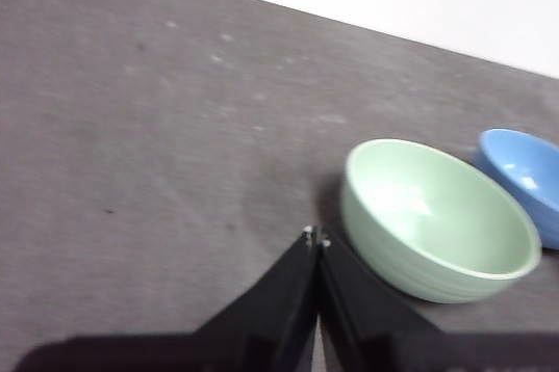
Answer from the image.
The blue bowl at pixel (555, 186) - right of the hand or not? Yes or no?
yes

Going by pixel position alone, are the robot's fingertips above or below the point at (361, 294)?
above

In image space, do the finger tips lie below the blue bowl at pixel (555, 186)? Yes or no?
yes

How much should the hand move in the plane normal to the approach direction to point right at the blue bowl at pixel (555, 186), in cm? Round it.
right by 24 cm and down by 13 cm

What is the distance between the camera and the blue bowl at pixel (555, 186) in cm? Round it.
48 cm

